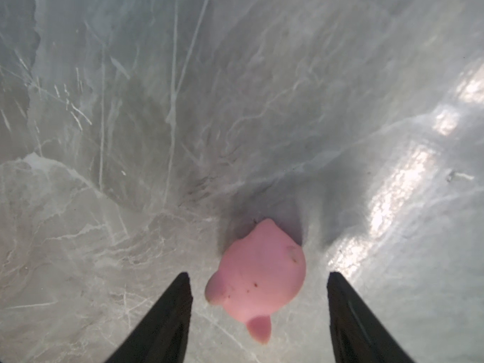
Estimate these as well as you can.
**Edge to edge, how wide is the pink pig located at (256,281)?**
3.2 cm

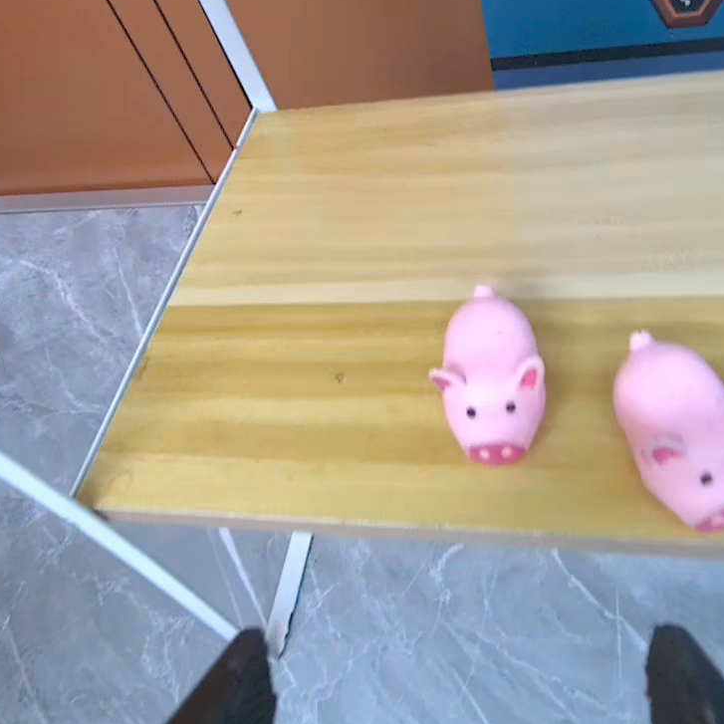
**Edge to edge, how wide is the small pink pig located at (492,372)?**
3.0 cm

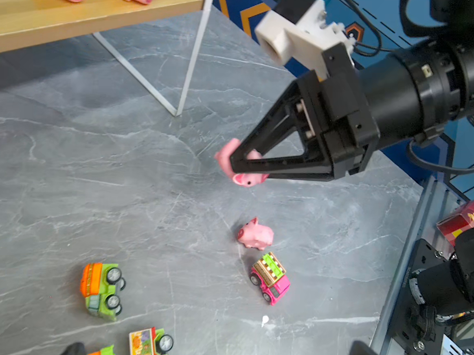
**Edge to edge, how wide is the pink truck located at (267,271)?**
4.5 cm

